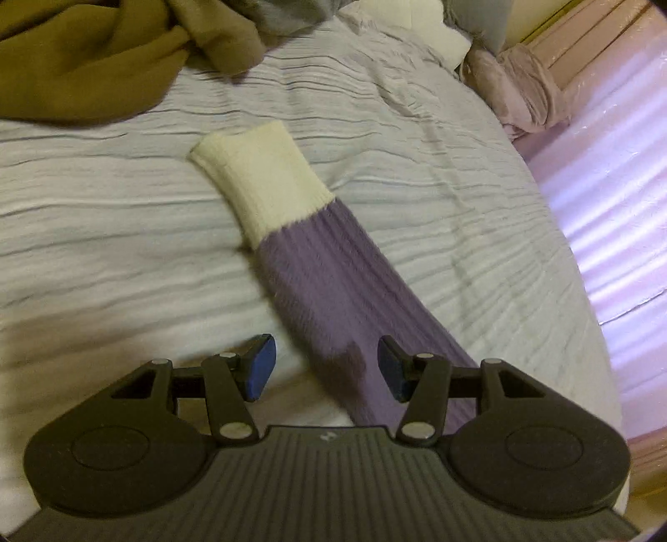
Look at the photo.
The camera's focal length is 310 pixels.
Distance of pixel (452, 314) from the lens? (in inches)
10.2 inches
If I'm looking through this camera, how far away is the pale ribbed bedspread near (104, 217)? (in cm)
12.7 centimeters
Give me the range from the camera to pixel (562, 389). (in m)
0.353 meters
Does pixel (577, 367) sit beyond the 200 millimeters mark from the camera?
yes
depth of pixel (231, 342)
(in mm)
143 millimeters
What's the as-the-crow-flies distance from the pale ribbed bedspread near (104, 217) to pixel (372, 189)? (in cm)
21.3 centimeters
